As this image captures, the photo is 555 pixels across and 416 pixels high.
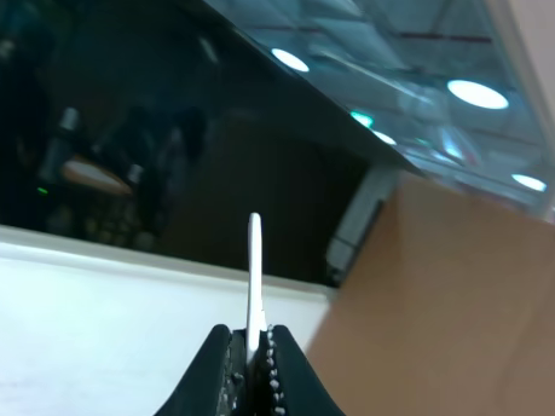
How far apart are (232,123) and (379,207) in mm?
519

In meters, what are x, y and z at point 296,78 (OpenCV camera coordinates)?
(0.044, -0.307, 0.932)

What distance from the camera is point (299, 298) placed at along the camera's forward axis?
1.032 m

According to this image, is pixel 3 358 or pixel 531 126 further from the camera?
pixel 531 126

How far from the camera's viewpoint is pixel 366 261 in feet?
3.573

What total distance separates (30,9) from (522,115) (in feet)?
6.614

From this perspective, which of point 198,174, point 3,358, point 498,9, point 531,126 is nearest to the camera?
point 3,358

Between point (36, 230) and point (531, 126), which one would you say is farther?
point (531, 126)

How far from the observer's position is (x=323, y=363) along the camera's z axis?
1.078m

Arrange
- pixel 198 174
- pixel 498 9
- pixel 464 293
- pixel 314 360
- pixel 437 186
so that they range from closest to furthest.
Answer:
pixel 198 174
pixel 464 293
pixel 437 186
pixel 314 360
pixel 498 9

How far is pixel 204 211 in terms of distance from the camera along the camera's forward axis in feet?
2.821

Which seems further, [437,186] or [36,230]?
[437,186]

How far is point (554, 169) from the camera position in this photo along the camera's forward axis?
216.0cm

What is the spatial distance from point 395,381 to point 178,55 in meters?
0.876

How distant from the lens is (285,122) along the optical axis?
0.945 meters

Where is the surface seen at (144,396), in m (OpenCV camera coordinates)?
(-0.272, 0.383, 0.780)

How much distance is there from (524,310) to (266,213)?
0.587m

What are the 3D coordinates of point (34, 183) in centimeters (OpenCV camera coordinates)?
(-41.0, -4.2, 63.2)

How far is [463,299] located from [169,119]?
0.755m

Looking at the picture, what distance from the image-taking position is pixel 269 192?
38.02 inches

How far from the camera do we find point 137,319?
705mm

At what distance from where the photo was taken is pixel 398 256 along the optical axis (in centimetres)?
103.7

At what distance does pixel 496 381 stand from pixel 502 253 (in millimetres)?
268
